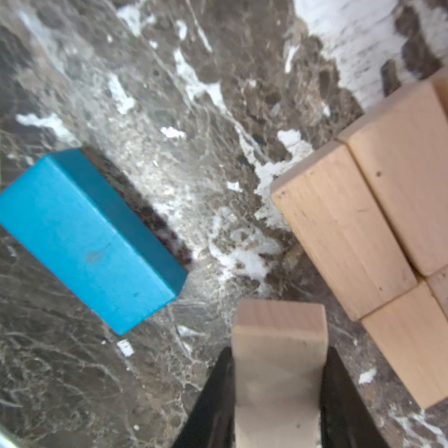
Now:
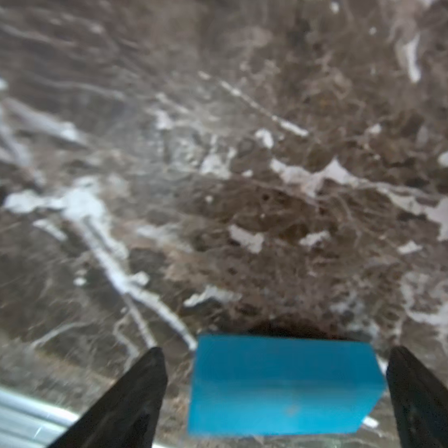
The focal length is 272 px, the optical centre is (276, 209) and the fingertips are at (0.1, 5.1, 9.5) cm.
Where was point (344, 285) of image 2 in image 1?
[174, 189]
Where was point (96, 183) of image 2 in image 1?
out of view
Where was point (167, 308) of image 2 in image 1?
out of view
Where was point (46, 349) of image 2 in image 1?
out of view
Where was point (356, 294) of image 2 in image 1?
[179, 203]
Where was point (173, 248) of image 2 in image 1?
[45, 56]
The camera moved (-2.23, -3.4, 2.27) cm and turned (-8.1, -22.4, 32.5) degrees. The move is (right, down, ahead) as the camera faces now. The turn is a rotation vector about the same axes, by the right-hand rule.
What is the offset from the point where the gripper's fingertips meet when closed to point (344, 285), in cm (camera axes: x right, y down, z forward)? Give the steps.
In image 1: (174, 189)
Lens distortion: small
With the camera's turn undone = (174, 189) rotated by (8.1, 22.4, -32.5) degrees = (274, 180)
Disparity in y = 180 - 285 = -105 px
Pixels from centre = 180 - 209 = -29 px
Depth = (focal length × move down - pixels from centre × move ahead) / disparity = (272 × (-3.4) - (-29) × 2.27) / (-105) = (-924.8 - (-65.83)) / (-105) = -858.97 / (-105) = 8.2 cm
Right of the camera ≈ 2.0 cm
Down from the camera ≈ 2.1 cm
Offset = (right, down, depth) - fingertips = (2.0, 2.1, 8.2) - (0.1, 5.1, 9.5) = (1.9, -3.0, -1.3) cm
Between the fingers? no
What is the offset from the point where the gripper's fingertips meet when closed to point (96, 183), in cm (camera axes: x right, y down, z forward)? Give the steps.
In image 1: out of view, so can't triangulate
Depth ≈ 7.8 cm
Right of the camera = (x - centre x) × depth / focal length = (96 - 276) × 7.8 / 272 = -5.2 cm
Down from the camera = (y - centre y) × depth / focal length = (183 - 209) × 7.8 / 272 = -0.7 cm
Offset = (right, down, depth) - fingertips = (-5.2, -0.7, 7.8) - (0.1, 5.1, 9.5) = (-5.3, -5.8, -1.7) cm
Between the fingers? no
